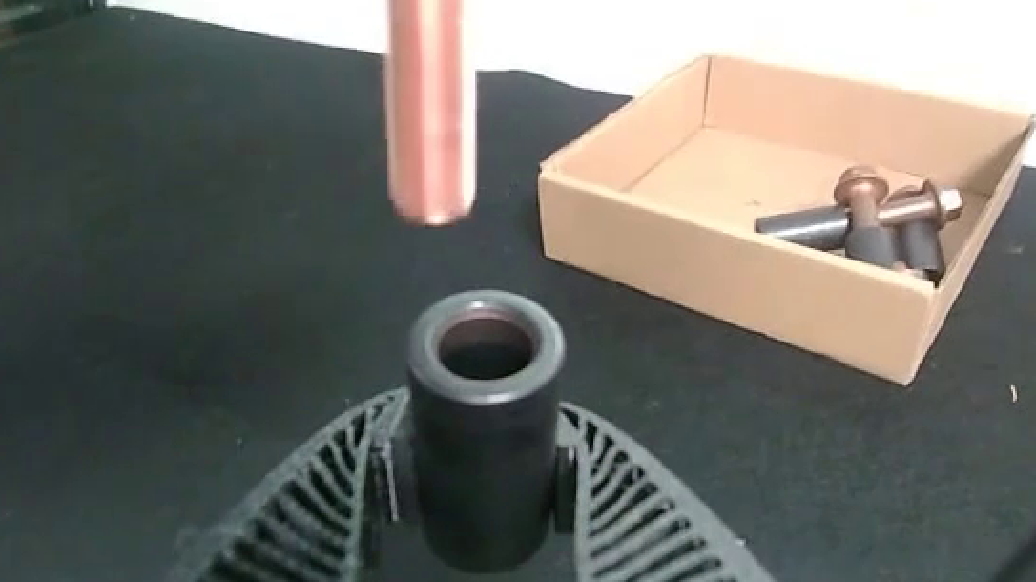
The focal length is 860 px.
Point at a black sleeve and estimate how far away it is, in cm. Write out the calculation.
Pixel: (481, 502)
Edge pixels: (383, 441), (560, 425)
Size in pixels = sqrt((560 - 383)^2 + (441 - 425)^2) = 178 px
Physical size ≈ 2.4 cm
Depth = focal length * physical size / size in pixels = 860 * 2.4 / 178 = 11.6 cm
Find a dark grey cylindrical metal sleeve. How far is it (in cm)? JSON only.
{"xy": [481, 455], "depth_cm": 10.7}
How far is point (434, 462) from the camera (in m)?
0.11
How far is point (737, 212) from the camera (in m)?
0.38
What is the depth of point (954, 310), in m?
0.31
